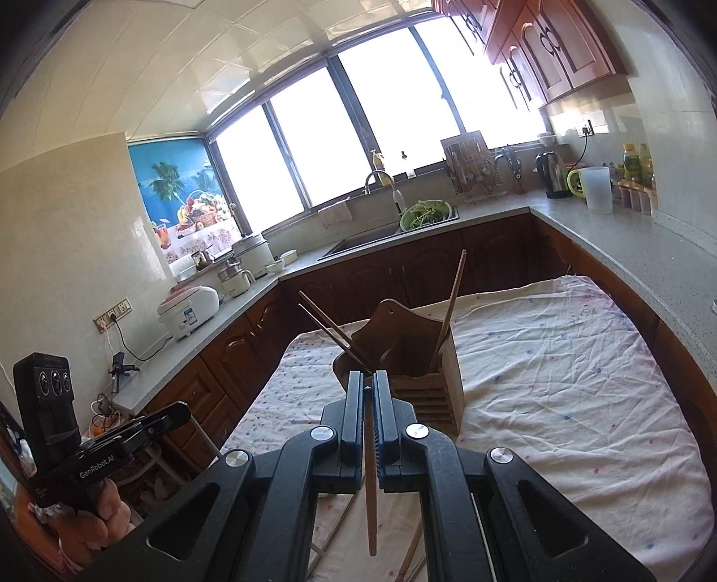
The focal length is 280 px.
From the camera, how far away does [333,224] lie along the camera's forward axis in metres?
1.92

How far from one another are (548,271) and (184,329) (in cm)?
174.0

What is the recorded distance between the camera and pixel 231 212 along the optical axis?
2180mm

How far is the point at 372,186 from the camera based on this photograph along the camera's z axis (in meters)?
1.74

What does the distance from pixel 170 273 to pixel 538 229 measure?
206.1cm

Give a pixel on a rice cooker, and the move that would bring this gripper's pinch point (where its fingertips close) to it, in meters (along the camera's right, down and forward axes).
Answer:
(191,311), offset (-0.874, -0.014, 1.068)

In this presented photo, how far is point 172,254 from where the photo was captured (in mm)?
1574

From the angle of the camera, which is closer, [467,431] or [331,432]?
[331,432]

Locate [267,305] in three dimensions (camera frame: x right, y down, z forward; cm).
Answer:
(-54.2, -0.8, 148.1)

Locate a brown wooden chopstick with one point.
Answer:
(371, 502)

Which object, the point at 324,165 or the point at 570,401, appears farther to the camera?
the point at 324,165

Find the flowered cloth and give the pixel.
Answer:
(560, 385)

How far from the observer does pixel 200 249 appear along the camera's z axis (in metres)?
1.82

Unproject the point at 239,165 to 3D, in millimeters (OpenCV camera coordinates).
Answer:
(-1123, -1279, 2065)

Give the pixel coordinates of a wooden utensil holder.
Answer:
(430,381)

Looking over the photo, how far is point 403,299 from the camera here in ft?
4.76

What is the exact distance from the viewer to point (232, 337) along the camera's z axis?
1216 mm

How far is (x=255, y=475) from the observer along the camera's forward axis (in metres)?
0.06

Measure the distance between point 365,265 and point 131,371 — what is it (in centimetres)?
142.5

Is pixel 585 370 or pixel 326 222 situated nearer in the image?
pixel 585 370

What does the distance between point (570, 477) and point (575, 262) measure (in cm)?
71.7
